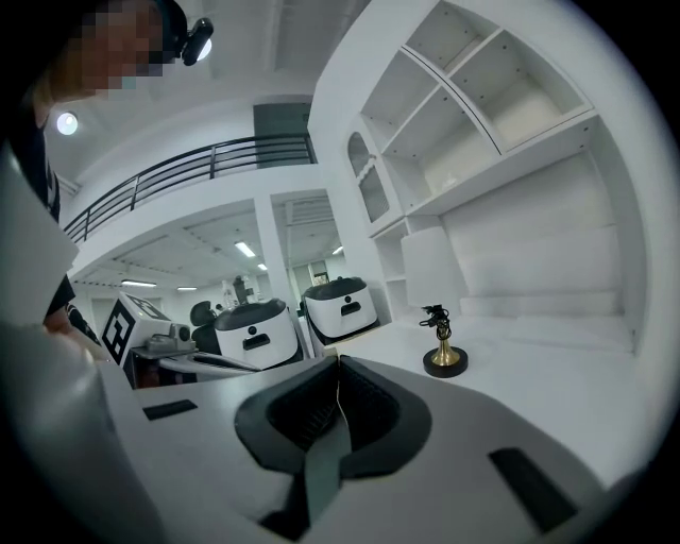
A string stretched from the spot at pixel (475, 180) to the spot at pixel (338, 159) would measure one hundred fifty-five centimetres.
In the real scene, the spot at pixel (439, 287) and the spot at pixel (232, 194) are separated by two hundred thirty-five centimetres, point to point.
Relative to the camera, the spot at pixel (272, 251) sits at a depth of one hundred seventy-eight centimetres.
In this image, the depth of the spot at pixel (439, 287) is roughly thirty-four centimetres.
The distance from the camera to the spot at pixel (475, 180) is thirty-five centimetres.
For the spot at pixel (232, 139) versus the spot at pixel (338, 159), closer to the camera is the spot at pixel (338, 159).
